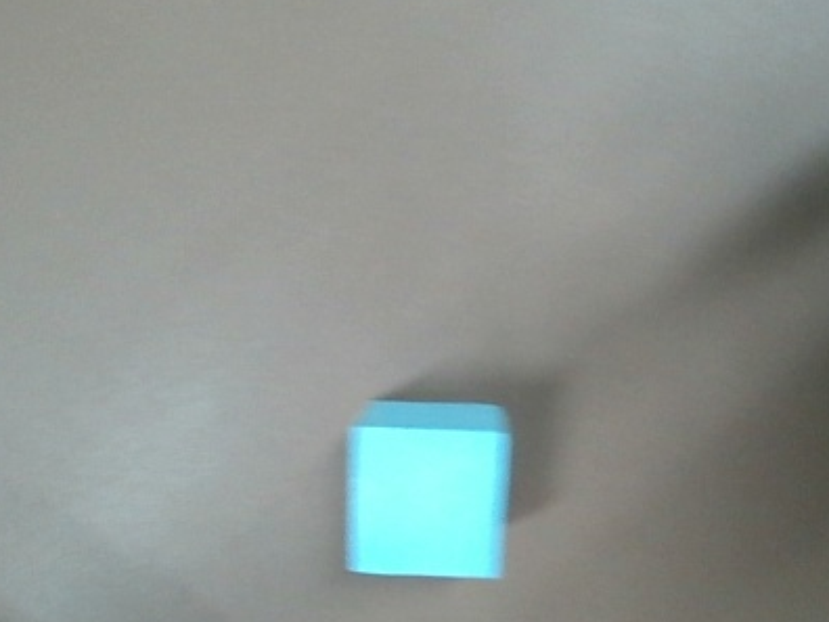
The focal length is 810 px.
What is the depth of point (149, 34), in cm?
35.8
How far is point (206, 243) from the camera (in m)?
0.37
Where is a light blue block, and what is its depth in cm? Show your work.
Location: (430, 463)
Opposite edges: (426, 574), (430, 402)
Apparent size = √((430 − 426)² + (574 − 402)²) = 172 px
Actual size ≈ 7.4 cm
Distance = focal length × actual size / apparent size = 810 × 7.4 / 172 = 34.8 cm
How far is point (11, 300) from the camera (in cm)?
37.8
